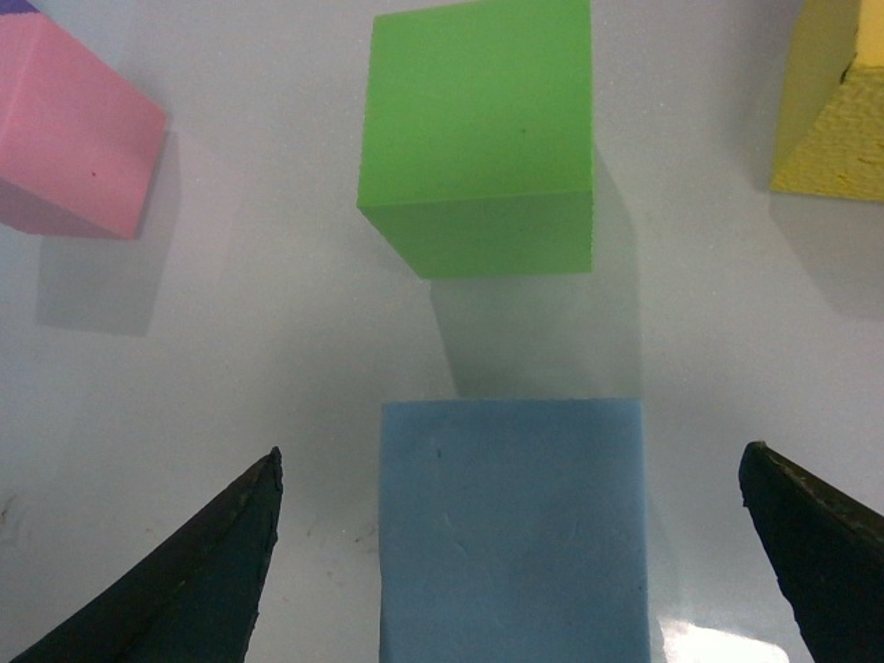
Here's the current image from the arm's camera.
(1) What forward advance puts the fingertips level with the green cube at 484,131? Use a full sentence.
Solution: To be level with the green cube at 484,131, the gripper must still advance 7.5 centimeters.
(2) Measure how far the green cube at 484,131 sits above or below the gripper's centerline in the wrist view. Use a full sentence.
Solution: According to the wrist camera, the green cube at 484,131 sits relative to the claw's center line at 4.5 centimeters up.
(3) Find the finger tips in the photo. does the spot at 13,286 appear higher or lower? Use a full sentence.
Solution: In the photo, the spot at 13,286 appears higher than the finger tips.
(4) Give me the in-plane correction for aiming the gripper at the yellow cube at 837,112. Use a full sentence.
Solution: Centering the claw on the yellow cube at 837,112 means moving it 9.3 centimeters to the right and 5.0 centimeters up.
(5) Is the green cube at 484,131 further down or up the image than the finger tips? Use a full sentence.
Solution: The green cube at 484,131 is further up in the image.
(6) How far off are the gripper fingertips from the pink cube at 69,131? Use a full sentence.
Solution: The Euclidean distance from the gripper fingertips to the pink cube at 69,131 is 20.7 centimeters.
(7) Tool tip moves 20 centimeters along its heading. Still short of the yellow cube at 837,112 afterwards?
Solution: no
